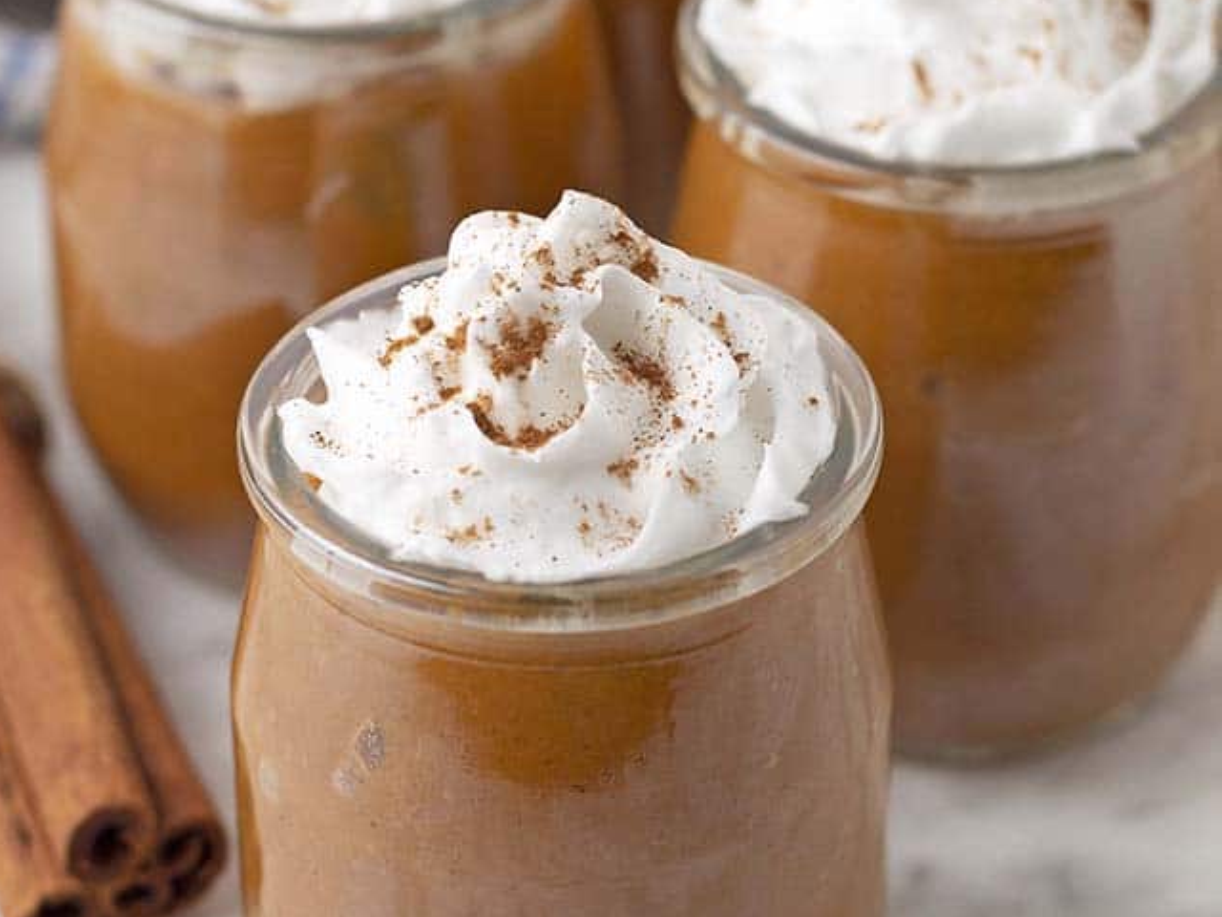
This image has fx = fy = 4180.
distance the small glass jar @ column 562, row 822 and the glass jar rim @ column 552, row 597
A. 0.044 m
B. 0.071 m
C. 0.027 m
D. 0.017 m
C. 0.027 m

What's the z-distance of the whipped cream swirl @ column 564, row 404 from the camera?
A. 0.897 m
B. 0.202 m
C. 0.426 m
C. 0.426 m

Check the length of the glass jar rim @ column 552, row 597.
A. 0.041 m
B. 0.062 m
B. 0.062 m

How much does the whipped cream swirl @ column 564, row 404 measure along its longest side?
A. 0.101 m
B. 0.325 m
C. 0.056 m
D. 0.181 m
C. 0.056 m

